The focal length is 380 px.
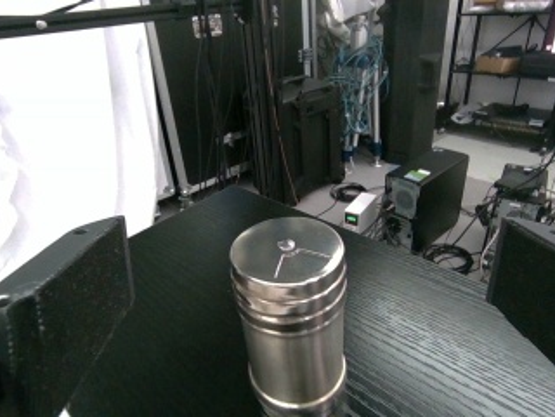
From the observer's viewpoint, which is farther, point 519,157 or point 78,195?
point 519,157

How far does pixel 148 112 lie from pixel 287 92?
2.239 ft

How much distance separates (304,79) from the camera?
6.831 ft

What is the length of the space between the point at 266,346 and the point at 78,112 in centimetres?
169.1

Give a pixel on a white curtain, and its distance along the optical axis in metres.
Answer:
(18, 131), 1.436 metres

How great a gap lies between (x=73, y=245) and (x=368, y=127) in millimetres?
2336

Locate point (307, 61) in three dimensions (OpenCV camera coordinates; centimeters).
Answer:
(18.6, -90.0, 230.7)

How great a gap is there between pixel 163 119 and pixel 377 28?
1393 millimetres

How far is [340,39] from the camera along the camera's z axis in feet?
7.72

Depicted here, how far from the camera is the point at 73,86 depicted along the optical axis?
1.51 m

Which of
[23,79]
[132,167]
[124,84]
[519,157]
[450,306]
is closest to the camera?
[450,306]

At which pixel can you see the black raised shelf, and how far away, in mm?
(429, 339), 191 mm

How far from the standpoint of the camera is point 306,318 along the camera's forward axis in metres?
0.13

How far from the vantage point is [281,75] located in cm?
217.6

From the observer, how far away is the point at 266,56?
1235 mm

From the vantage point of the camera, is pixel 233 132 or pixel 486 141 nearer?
pixel 233 132

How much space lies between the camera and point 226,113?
2.04 metres

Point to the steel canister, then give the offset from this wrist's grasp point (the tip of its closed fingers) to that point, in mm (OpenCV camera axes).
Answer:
[288, 320], offset (-4, 31, 14)

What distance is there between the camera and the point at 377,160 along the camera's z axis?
8.020 ft

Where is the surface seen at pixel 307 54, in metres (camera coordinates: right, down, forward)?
(0.185, -0.938, 2.296)
